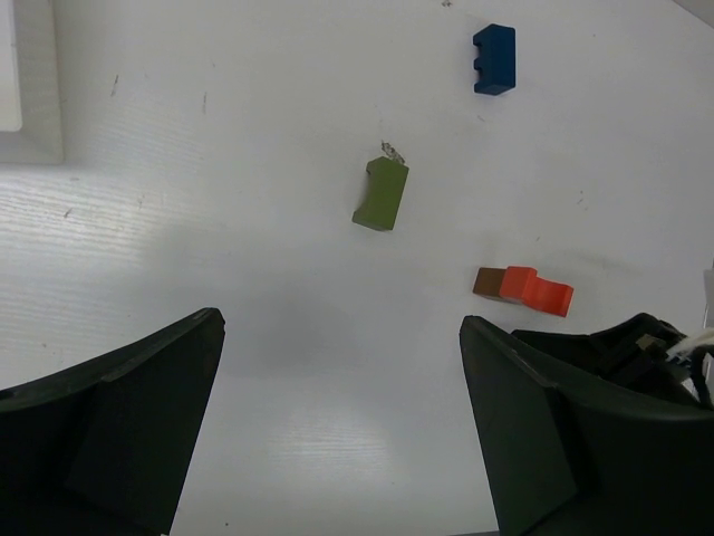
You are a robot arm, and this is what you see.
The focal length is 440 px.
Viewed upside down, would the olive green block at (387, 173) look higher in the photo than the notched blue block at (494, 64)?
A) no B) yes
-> B
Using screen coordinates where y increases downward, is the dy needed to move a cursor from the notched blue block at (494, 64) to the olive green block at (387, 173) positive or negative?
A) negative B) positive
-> B
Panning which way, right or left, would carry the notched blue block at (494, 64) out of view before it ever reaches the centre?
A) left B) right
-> A
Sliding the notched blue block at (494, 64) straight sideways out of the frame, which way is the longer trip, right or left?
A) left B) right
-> A
